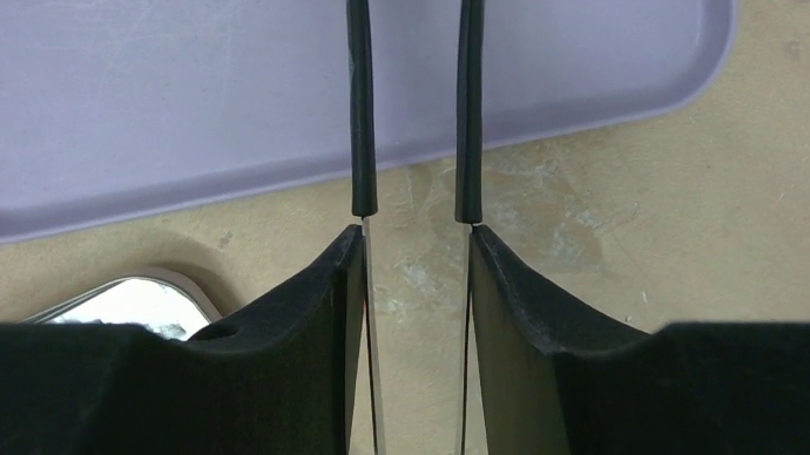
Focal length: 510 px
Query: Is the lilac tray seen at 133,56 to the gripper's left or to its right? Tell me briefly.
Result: Compared with the jaws, the lilac tray seen at 133,56 is off to the left.
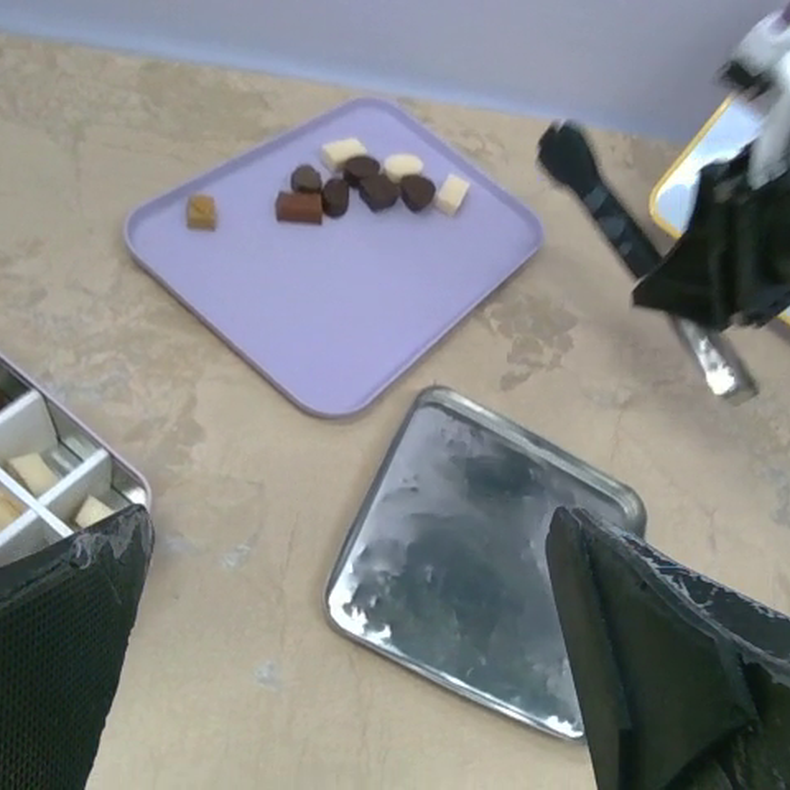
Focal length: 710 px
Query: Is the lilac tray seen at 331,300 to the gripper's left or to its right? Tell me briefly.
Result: Compared with the jaws, the lilac tray seen at 331,300 is off to the left.
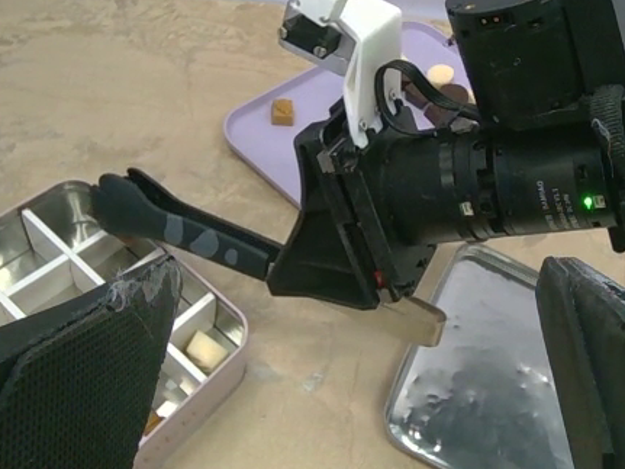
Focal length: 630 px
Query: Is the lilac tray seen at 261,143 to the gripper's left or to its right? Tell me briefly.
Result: Compared with the jaws, the lilac tray seen at 261,143 is off to the left.
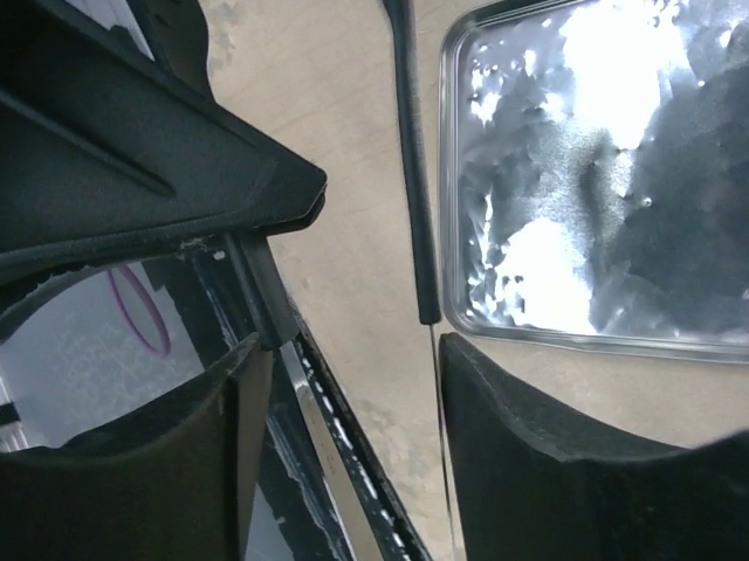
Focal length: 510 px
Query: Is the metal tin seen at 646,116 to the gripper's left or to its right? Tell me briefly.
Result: Compared with the jaws, the metal tin seen at 646,116 is off to the right.
